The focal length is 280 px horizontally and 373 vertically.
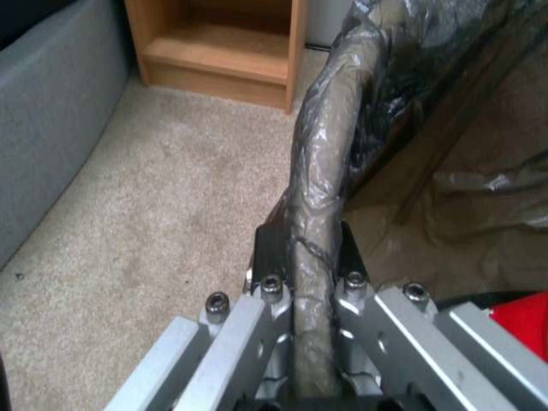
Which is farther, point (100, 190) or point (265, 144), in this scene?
point (265, 144)

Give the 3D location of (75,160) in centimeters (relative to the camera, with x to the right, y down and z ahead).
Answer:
(-39.7, -7.0, 55.0)

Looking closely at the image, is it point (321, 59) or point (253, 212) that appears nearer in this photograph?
point (253, 212)

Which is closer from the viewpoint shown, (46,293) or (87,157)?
(46,293)

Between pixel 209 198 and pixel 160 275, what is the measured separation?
0.473 ft

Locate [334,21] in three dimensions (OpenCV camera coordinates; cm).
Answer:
(19.5, -45.2, 90.0)

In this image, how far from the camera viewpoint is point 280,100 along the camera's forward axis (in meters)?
0.73

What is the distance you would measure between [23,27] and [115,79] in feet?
0.70

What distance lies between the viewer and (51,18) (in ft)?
1.60

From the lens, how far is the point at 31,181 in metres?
0.46

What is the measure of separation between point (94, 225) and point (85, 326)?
0.15 m

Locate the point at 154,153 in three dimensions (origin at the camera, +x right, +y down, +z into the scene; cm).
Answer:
(-26.2, -8.9, 60.8)

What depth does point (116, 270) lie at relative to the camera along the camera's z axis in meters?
0.45

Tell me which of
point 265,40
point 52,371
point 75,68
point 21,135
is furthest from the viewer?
point 265,40

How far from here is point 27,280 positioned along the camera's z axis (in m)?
0.43

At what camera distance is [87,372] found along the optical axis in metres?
0.37

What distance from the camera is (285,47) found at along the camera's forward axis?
2.585 feet

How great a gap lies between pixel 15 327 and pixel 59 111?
0.922ft

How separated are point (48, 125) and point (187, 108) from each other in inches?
11.61

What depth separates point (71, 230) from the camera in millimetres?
487

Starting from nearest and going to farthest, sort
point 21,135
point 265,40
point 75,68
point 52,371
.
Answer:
point 52,371
point 21,135
point 75,68
point 265,40

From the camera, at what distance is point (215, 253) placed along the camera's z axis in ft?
1.55

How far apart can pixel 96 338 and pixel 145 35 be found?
582 mm
